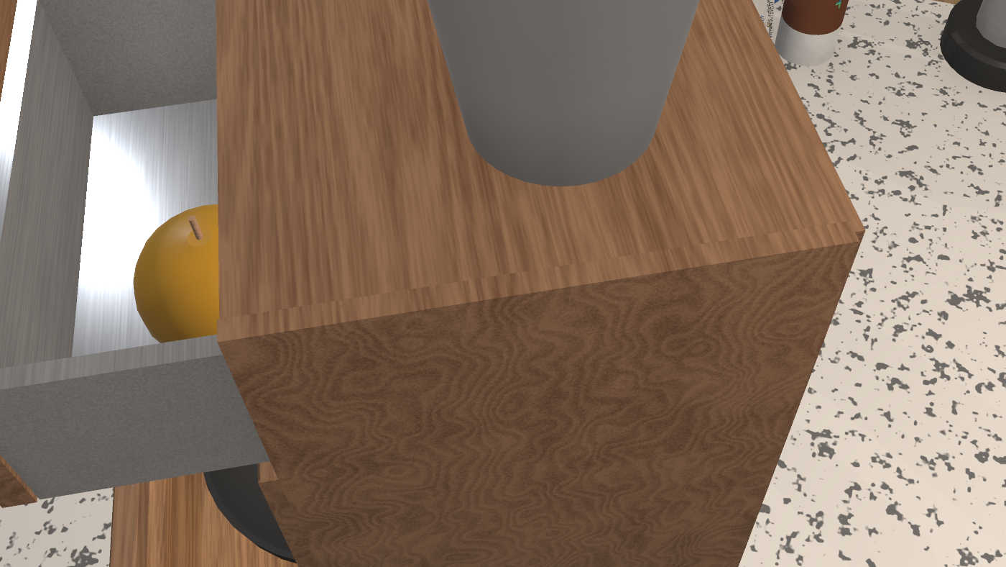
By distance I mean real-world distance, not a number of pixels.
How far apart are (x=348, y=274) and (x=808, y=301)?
0.471 feet

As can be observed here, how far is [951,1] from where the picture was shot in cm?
150.3

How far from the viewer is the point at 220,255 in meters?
0.32

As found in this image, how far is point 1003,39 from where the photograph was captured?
102.1cm

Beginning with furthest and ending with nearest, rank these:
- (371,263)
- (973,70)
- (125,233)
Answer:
(973,70) > (125,233) > (371,263)

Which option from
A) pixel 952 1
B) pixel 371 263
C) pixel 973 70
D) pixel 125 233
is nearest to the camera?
pixel 371 263

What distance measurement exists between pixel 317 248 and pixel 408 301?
0.04m

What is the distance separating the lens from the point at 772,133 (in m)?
0.34

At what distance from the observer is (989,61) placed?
1019 millimetres

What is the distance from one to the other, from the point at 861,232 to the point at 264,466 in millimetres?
226

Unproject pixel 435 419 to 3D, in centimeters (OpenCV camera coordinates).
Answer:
(-2.2, 4.5, 35.1)

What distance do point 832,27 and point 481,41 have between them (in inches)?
33.29

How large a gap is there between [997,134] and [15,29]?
88.6cm

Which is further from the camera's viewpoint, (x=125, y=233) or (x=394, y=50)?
(x=125, y=233)

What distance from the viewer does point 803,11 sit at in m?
1.02

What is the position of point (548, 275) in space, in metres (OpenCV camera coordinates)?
(0.013, -0.002, 0.308)

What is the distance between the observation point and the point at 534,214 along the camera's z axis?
0.32 meters

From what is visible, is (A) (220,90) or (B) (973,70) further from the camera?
(B) (973,70)

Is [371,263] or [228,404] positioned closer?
[371,263]

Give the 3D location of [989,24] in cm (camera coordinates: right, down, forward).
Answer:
(47.1, -25.0, 102.5)

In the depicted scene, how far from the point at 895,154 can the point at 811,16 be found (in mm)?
157

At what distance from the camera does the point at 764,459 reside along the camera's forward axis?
41.9 centimetres

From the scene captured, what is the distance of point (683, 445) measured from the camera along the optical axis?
397 mm
